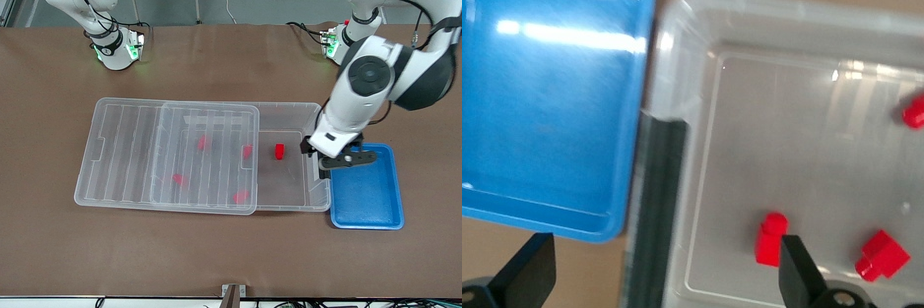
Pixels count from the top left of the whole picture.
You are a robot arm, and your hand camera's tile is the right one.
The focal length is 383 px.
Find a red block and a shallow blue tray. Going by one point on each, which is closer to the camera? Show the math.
Red block: at (771, 238), depth ≈ 43.7 cm
Shallow blue tray: at (539, 128), depth ≈ 48.7 cm
Comparison: 43.7 < 48.7
Closer: red block
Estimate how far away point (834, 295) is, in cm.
10.6
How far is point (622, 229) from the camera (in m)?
0.489
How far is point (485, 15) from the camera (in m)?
0.476
